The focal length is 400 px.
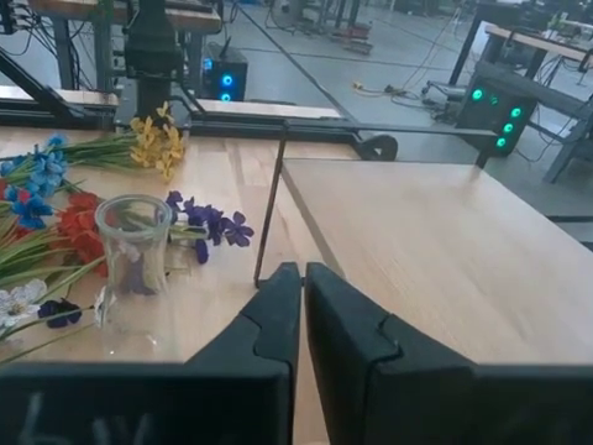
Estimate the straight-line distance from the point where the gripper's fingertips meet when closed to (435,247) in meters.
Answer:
0.175

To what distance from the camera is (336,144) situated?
0.760m

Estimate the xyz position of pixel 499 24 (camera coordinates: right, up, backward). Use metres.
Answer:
(1.775, 1.742, -3.637)

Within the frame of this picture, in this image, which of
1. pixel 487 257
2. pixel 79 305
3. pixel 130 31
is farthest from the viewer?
pixel 130 31

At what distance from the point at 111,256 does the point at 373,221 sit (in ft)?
0.561

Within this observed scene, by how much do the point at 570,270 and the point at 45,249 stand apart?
1.370 ft

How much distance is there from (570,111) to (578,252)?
353.3 centimetres

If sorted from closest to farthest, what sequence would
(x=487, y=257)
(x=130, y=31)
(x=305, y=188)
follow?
(x=487, y=257) → (x=305, y=188) → (x=130, y=31)

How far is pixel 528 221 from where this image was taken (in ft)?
1.028

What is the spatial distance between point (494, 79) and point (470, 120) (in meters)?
0.363

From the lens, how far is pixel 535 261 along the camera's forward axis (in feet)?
0.881

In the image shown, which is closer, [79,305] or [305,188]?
[305,188]

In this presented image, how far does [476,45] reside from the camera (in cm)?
384.8

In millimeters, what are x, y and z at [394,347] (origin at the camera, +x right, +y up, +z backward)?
(15, -20, -65)

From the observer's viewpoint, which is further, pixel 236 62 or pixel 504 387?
pixel 236 62

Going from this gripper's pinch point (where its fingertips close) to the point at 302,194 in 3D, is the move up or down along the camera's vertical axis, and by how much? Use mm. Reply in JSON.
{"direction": "up", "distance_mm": 38}

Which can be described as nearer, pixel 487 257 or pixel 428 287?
pixel 428 287

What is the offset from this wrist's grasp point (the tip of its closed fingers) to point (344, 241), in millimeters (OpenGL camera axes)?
(28, 6, -140)

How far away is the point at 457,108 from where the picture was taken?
380.8 cm

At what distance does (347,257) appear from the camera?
237mm

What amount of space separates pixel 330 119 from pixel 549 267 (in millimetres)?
592

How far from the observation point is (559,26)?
3430 mm

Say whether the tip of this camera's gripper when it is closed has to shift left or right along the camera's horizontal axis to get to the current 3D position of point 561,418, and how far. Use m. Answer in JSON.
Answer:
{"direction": "right", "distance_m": 0.022}

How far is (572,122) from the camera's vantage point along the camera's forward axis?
3.265 metres

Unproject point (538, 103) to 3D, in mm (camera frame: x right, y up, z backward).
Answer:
(1852, 920, -3224)

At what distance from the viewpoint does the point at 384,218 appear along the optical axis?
0.927ft

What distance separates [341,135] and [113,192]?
43.4cm
